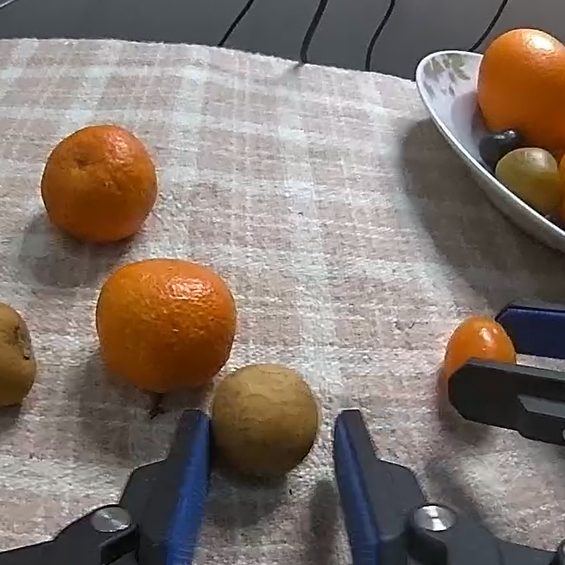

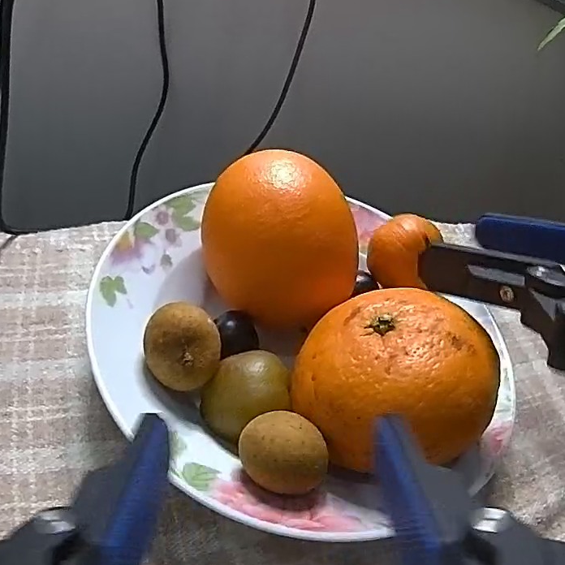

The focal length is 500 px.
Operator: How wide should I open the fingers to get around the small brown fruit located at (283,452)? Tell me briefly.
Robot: Approximately 1.1 inches.
